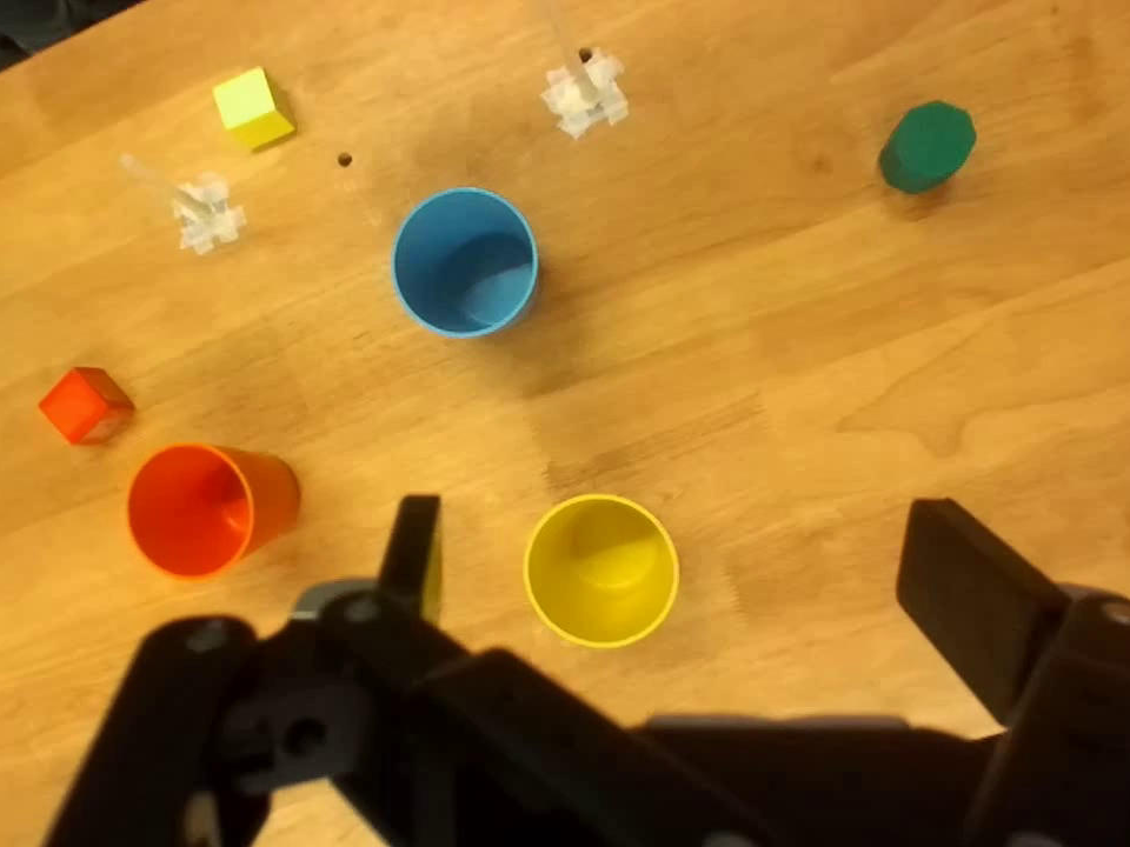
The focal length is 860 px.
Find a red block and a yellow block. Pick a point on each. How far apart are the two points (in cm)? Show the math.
Red block: at (86, 405), depth ≈ 54.3 cm
Yellow block: at (254, 109), depth ≈ 51.9 cm
Gap in the image plane ≈ 21.0 cm
Depth gap = 54.3 − 51.9 = 2.4 cm
Total distance = √(gap in the image plane² + depth gap²) = √(21.0² + 2.4²) = 21.1 cm
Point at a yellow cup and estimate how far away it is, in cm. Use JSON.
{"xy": [602, 572], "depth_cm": 51.7}
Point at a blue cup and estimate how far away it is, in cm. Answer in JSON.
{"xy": [464, 264], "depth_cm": 52.4}
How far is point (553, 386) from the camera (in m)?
0.521
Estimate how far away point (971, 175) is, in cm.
47.5
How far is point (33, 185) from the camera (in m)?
0.580
